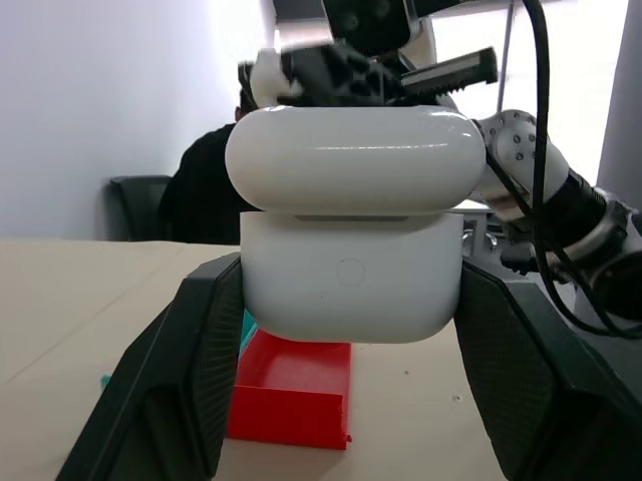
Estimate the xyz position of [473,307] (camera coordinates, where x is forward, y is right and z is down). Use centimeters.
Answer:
(8.5, 3.3, 1.4)

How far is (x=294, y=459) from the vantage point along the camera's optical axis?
238 millimetres

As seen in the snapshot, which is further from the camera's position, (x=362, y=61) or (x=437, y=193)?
(x=362, y=61)

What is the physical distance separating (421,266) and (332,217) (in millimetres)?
22

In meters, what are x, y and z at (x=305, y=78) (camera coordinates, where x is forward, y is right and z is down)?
(0.107, -0.004, -0.045)

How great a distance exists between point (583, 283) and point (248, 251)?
0.931 feet

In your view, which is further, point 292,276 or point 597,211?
point 597,211

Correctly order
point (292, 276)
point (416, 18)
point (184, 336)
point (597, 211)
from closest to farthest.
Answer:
point (184, 336)
point (292, 276)
point (416, 18)
point (597, 211)

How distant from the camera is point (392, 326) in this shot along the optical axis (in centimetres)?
8.6

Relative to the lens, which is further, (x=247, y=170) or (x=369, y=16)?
(x=369, y=16)

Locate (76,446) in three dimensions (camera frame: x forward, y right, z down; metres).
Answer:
(0.054, -0.034, 0.028)

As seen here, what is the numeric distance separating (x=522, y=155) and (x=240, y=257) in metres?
0.232

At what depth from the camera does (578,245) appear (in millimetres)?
288

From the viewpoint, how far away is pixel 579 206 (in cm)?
27.6

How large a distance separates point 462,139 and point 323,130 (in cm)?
2.7

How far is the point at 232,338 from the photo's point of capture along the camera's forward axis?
8.1 centimetres

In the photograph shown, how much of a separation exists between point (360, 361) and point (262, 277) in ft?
0.950

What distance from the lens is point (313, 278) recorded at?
8.5cm

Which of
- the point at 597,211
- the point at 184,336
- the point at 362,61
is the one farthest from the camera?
the point at 597,211

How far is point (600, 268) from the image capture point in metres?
0.290

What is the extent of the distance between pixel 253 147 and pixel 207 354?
40 millimetres

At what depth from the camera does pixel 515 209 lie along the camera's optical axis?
273 mm

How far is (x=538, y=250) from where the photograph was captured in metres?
0.257
